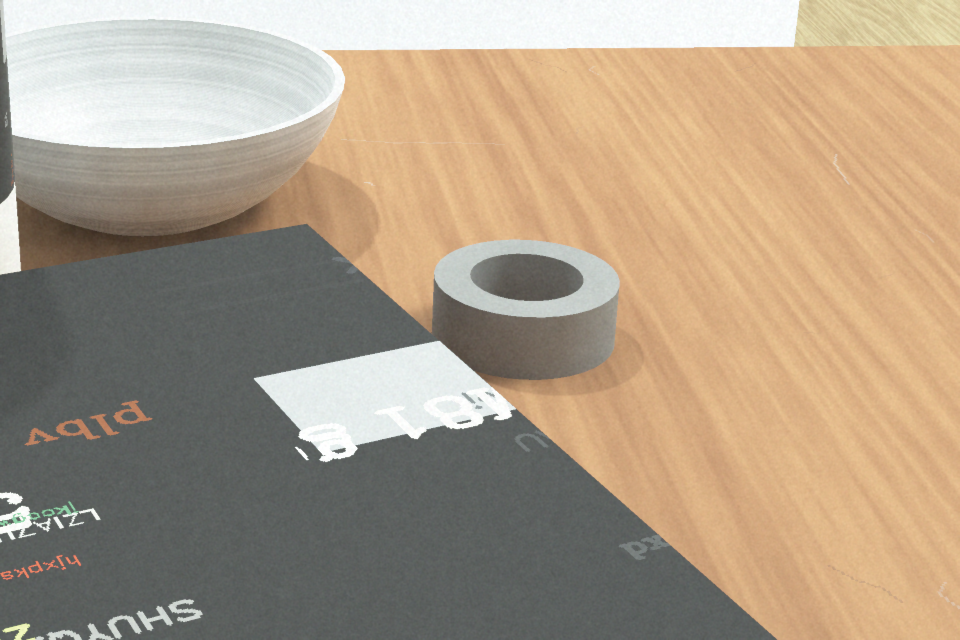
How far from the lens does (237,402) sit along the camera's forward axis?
17.10 inches

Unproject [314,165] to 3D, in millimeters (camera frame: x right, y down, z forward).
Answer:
(-57, -53, 657)

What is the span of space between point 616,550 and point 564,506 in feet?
0.062

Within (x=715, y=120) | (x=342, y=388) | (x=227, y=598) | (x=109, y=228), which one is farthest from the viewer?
(x=715, y=120)

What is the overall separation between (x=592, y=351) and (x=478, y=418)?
0.099 meters

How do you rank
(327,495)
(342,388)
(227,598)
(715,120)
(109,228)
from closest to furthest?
(227,598) → (327,495) → (342,388) → (109,228) → (715,120)

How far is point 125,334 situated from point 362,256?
0.455 ft

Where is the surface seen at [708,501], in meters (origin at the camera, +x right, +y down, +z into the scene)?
(0.056, 0.045, 0.467)

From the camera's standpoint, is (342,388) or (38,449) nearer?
(38,449)

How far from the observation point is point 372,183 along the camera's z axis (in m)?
0.645

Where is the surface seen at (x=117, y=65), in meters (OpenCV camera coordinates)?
(-0.125, -0.088, 0.656)

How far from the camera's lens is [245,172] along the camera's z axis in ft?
1.865

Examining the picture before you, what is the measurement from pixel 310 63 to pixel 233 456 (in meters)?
0.250

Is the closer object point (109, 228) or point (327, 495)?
point (327, 495)

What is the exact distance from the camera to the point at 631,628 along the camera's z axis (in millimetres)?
361

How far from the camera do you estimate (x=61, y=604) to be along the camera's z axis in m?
0.360

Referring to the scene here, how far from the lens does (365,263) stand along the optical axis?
58.5 cm

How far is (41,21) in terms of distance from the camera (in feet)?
9.485

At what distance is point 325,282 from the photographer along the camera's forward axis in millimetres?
495

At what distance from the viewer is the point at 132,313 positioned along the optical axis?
47.3 centimetres

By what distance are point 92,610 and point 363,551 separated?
55mm

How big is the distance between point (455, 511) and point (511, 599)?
33mm

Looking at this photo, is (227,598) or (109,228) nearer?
(227,598)
